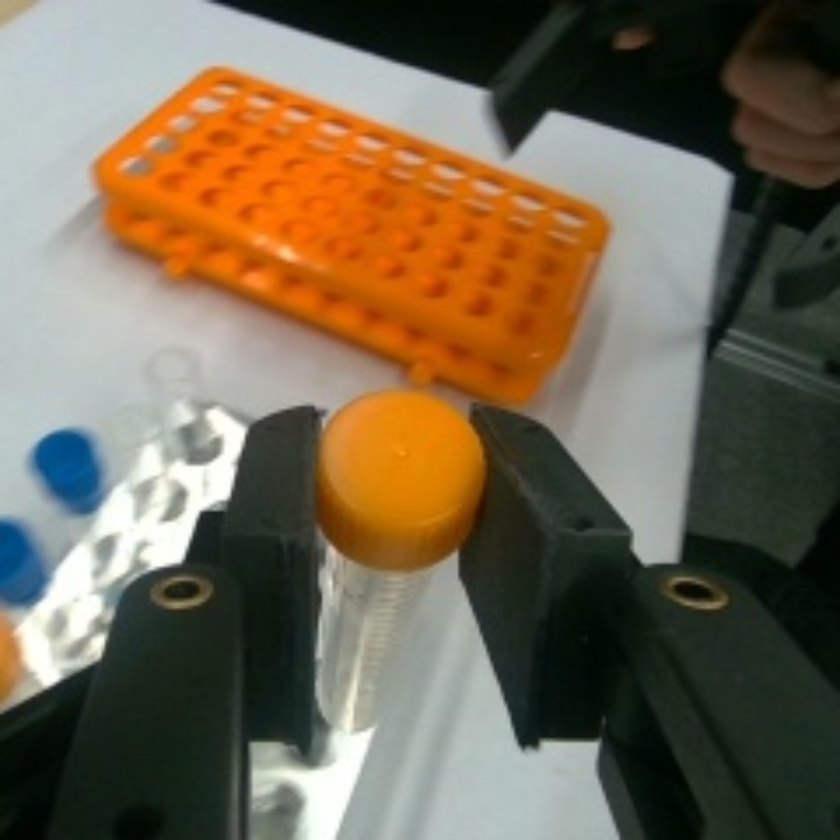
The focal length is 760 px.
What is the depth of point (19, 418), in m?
0.34
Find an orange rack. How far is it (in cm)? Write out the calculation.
Position in the image: (288, 201)
Endpoints: (117, 146), (575, 319)
Size in the image = √((575 - 117)² + (319 - 146)²) = 490 px
True size ≈ 23.8 cm
Distance from the camera = focal length · true size / size in the image = 760 · 23.8 / 490 = 36.9 cm
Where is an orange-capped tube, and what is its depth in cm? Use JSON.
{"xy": [400, 463], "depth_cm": 9.4}
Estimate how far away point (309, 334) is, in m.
0.39
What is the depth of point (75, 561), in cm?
22.1
